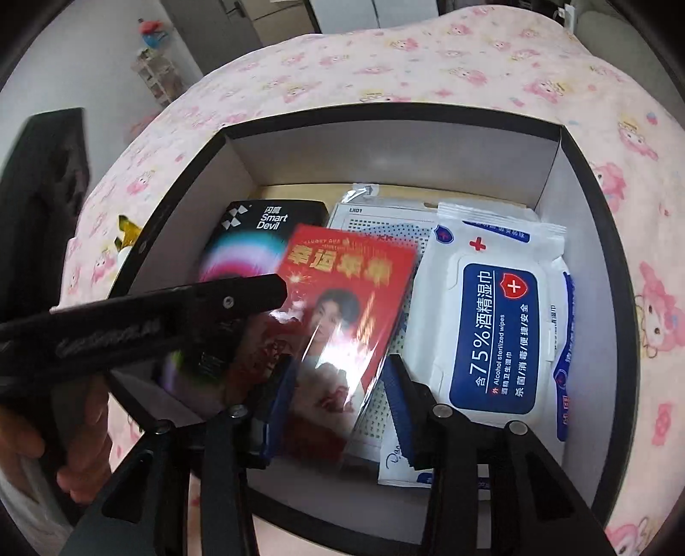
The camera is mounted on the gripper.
Find which of pixel (457, 141) and pixel (376, 156) lies farther from the camera.
=> Pixel (376, 156).
In the actual world, pixel (156, 218) is how far from pixel (320, 85)? Measure in centimeters.
=> 42.8cm.
So which is further, pixel (320, 85) or pixel (343, 436)?
=> Pixel (320, 85).
What's the spatial distance between pixel (457, 141) and pixel (150, 206)? Measure in centimeters.
=> 48.3cm.
What is the range offset of pixel (156, 218) behind pixel (363, 351)? Measure in centimeters.
=> 2.8cm.
What's the distance from my viewpoint to pixel (150, 206)? Measure in centimeters.
=> 37.3cm.
